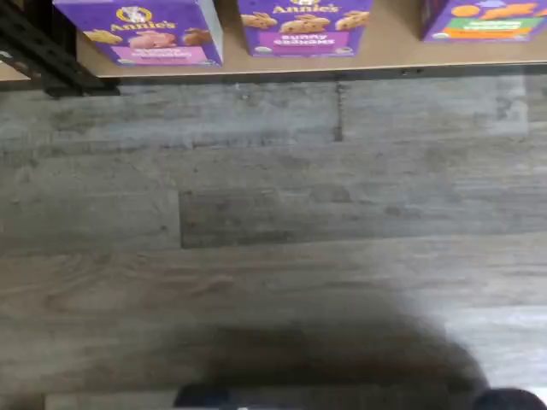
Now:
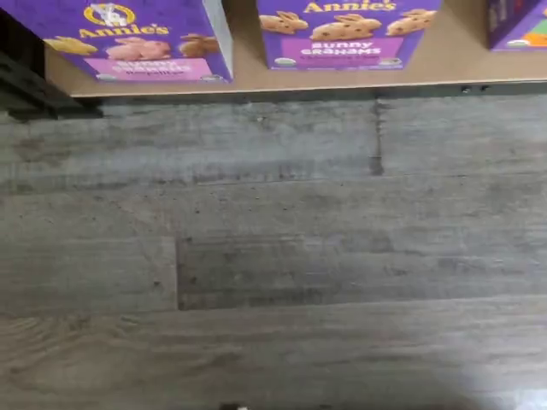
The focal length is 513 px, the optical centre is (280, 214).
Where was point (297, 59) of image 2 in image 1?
[271, 48]
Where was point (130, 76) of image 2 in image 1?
[144, 61]
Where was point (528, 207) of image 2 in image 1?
[456, 166]
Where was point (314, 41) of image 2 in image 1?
[282, 34]
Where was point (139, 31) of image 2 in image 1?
[154, 26]
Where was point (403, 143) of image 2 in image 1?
[359, 116]
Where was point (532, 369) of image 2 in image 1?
[458, 292]
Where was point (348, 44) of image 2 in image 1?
[309, 36]
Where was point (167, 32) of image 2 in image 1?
[174, 26]
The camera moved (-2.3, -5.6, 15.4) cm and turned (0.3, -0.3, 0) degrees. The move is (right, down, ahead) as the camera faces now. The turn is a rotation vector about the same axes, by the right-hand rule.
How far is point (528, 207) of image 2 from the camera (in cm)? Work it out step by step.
Match in image 1: (456, 166)
Lens distortion: small
With the camera's turn undone = (456, 166) rotated by (-0.3, 0.3, 0) degrees = (459, 169)
Disparity in x = 459 - 528 = -69 px
Pixels from centre = 459 - 280 = 179 px
Depth = (focal length · move right - pixels from centre · move ahead) / disparity = (513 · (-2.3) - 179 · 15.4) / (-69) = (-1179.9 - 2756.6) / (-69) = -3936.5 / (-69) = 57.1 cm
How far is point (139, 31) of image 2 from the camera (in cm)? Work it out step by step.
Match in image 1: (154, 26)
Lens distortion: small
With the camera's turn undone = (154, 26) rotated by (-0.3, 0.3, 0) degrees = (157, 29)
Disparity in x = 157 - 139 = 18 px
Pixels from centre = 157 - 280 = -123 px
Depth = (focal length · move right - pixels from centre · move ahead) / disparity = (513 · (-2.3) - (-123) · 15.4) / 18 = (-1179.9 - (-1894.2)) / 18 = 714.3 / 18 = 39.7 cm
